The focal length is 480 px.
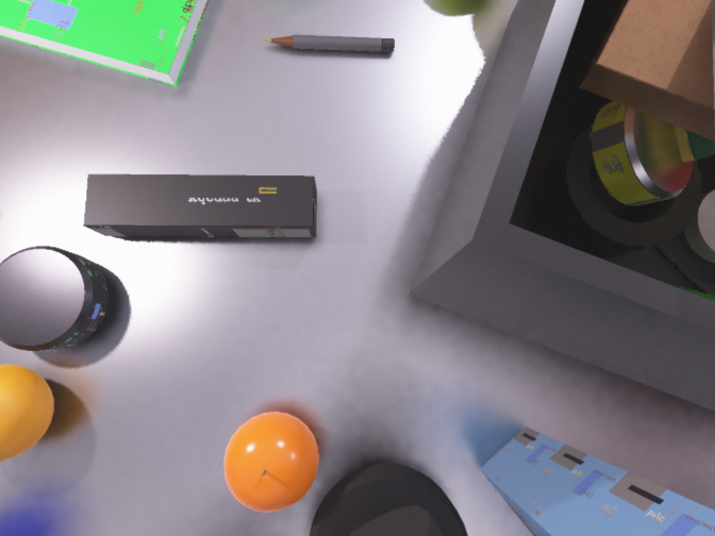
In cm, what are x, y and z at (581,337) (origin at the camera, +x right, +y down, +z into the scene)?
(15.5, 4.8, 32.8)

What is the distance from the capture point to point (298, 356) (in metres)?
0.417

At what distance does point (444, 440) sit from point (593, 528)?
0.173 meters

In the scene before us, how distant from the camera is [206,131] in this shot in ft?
1.472

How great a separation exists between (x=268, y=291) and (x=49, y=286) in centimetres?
17.1

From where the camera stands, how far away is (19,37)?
45.3 centimetres

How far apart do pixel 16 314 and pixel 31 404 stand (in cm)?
7.4

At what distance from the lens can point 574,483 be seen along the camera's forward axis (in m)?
0.288

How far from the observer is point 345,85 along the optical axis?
46.0 centimetres

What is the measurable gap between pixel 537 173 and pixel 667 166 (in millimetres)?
115

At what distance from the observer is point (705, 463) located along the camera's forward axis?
1.346 ft

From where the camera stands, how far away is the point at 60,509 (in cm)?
39.3

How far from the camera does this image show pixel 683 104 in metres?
0.294

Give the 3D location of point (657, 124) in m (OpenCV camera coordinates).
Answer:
(0.222, -0.106, 0.349)

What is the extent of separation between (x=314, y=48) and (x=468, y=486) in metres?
0.422

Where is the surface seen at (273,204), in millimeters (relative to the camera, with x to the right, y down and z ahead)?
(-69, -53, 399)

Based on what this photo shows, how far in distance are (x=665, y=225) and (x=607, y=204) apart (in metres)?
0.064

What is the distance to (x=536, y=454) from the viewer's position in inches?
13.92
